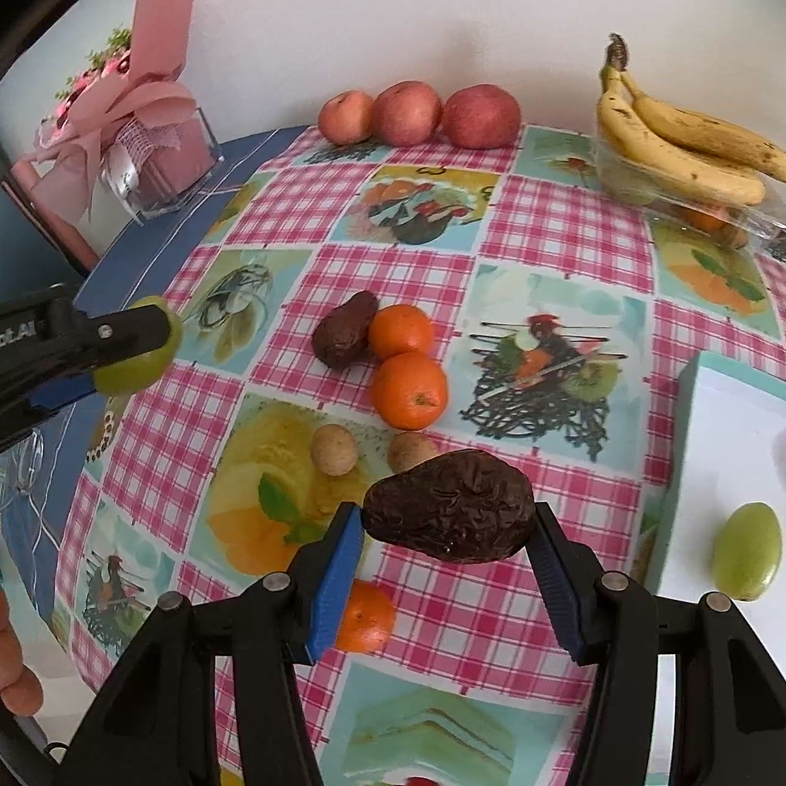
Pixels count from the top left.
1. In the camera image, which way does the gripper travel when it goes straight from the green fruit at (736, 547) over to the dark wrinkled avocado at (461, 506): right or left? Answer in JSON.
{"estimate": "left"}
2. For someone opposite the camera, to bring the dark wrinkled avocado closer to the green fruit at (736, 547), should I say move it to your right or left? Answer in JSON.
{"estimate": "left"}
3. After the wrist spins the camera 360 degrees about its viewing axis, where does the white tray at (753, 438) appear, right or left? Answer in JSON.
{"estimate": "right"}
